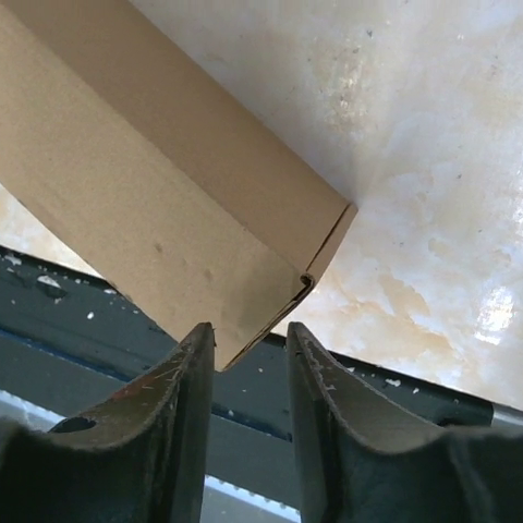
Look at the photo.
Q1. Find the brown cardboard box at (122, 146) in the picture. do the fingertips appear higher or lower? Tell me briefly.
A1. In the picture, the fingertips appear lower than the brown cardboard box at (122, 146).

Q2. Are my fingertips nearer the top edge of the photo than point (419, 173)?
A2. No.

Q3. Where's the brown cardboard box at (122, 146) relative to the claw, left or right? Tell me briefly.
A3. Horizontally, the brown cardboard box at (122, 146) is offset from the gripper to the left.

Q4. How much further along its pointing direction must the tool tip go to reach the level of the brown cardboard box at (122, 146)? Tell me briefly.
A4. The axial distance from the jaws to the brown cardboard box at (122, 146) is 4.3 centimeters.

